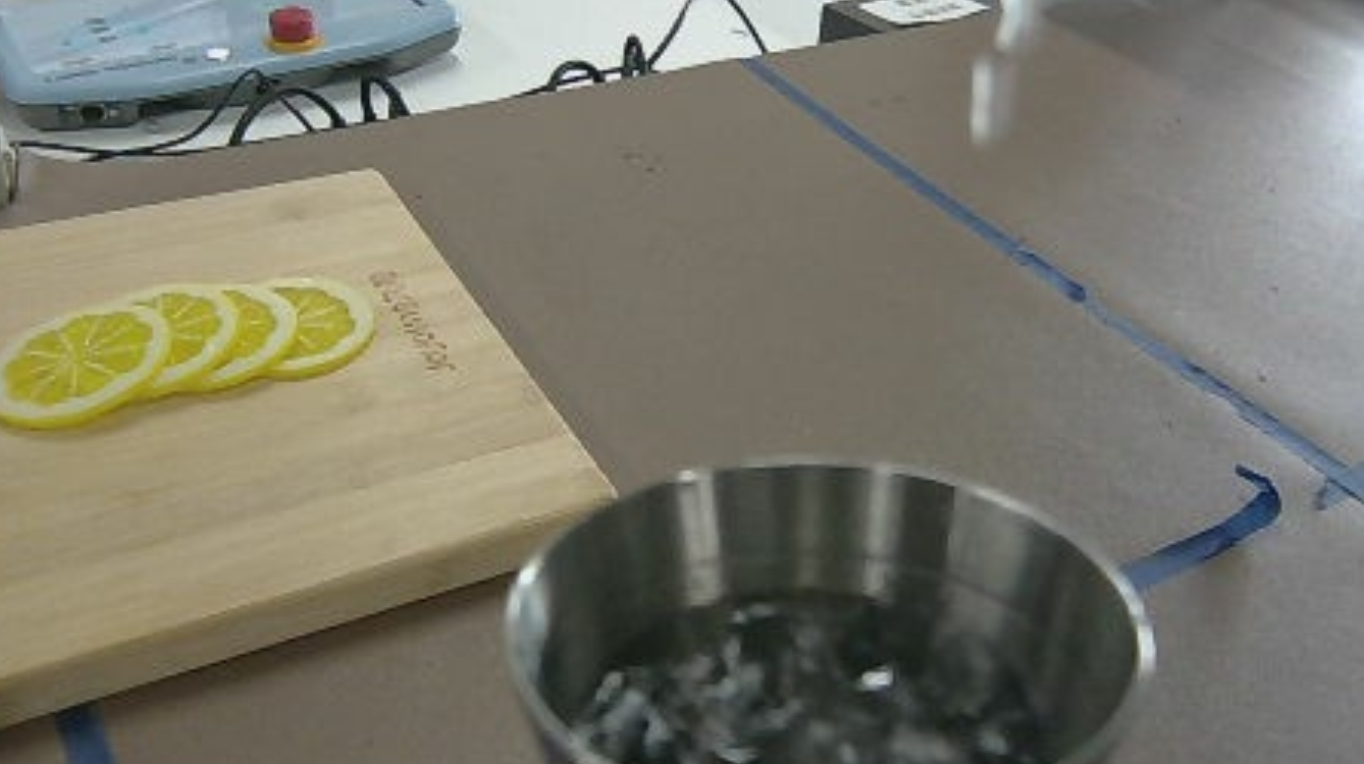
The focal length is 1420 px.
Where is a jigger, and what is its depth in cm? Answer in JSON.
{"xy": [827, 707], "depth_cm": 14.2}
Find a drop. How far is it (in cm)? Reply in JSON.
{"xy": [986, 117], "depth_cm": 72.9}
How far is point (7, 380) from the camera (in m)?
0.46
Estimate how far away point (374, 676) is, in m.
0.39
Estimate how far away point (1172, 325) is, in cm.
56.9
